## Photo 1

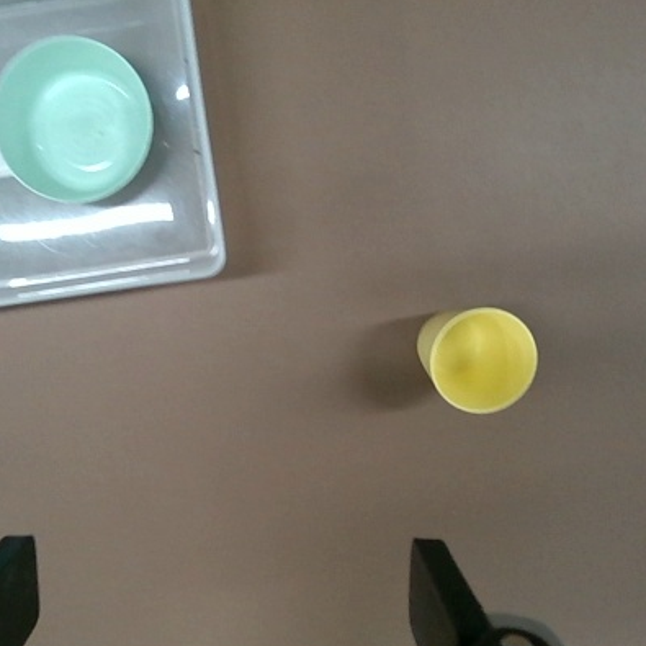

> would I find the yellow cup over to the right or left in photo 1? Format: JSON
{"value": "right"}
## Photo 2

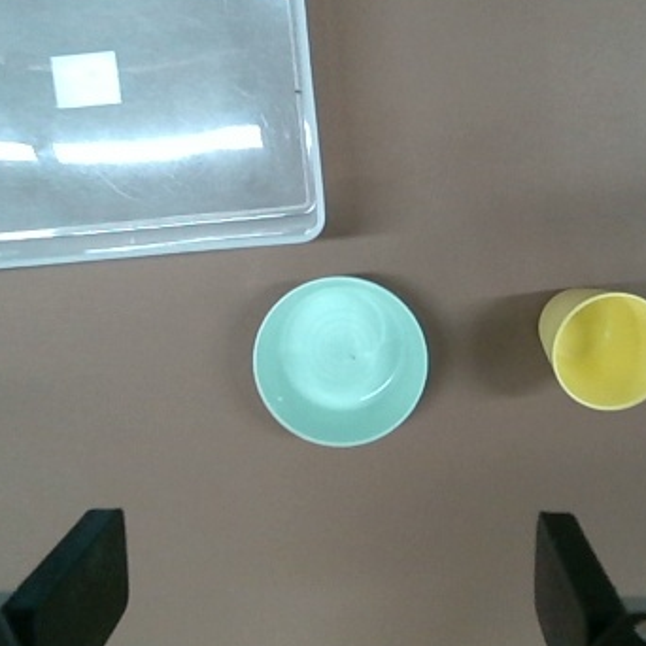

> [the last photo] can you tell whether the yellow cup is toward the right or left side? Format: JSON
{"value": "right"}
